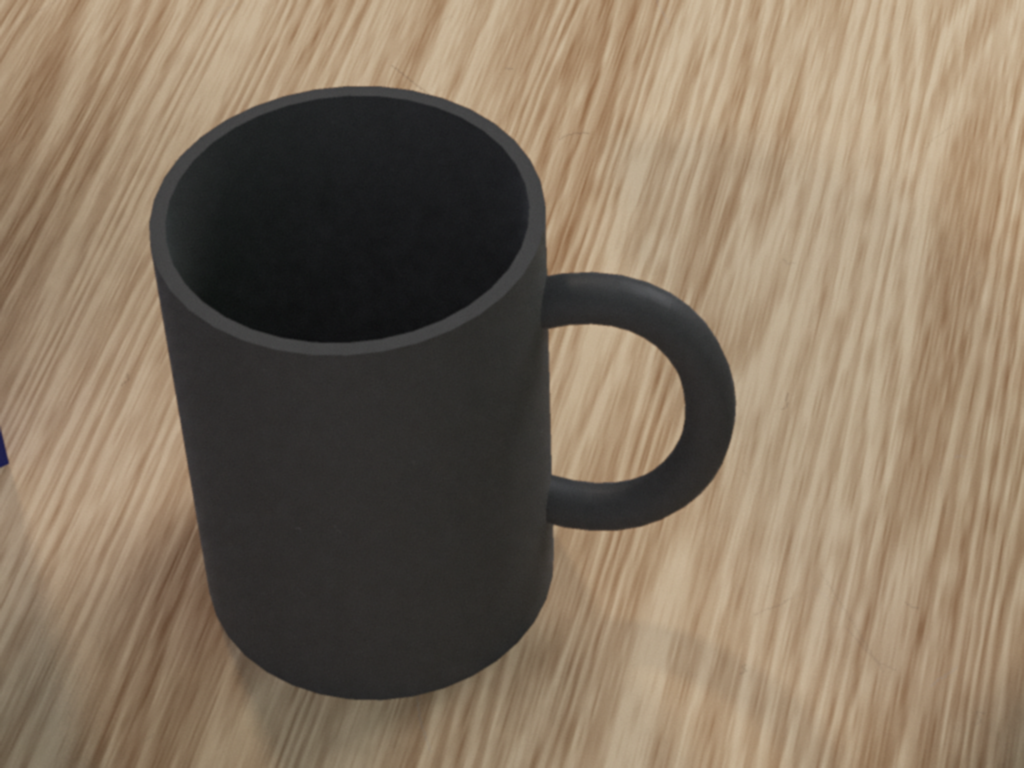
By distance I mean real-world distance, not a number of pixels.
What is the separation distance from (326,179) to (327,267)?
0.024 m

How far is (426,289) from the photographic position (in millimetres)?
554

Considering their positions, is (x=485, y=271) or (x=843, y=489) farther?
(x=843, y=489)

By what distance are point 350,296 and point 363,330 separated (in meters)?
0.011

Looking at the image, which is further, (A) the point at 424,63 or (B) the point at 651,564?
(A) the point at 424,63

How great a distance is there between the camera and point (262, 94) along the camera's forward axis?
0.675 m

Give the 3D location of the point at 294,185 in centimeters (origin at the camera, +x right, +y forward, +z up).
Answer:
(-4.3, 53.2, 3.9)

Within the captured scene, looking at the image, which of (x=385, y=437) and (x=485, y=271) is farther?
(x=485, y=271)

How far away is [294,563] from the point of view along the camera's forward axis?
20.27 inches

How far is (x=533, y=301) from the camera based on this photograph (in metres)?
0.493

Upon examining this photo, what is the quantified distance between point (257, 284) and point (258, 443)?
6.0 centimetres

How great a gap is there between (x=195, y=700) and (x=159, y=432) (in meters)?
0.076

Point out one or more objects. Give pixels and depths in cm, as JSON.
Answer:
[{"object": "mug", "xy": [404, 441], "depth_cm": 48.8}]

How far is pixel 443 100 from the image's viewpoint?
20.35 inches

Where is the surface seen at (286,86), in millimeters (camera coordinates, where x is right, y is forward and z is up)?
(-57, 677, 75)

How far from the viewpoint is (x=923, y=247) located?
0.630 m

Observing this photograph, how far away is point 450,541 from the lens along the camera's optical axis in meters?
0.513

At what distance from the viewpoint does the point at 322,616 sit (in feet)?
1.721
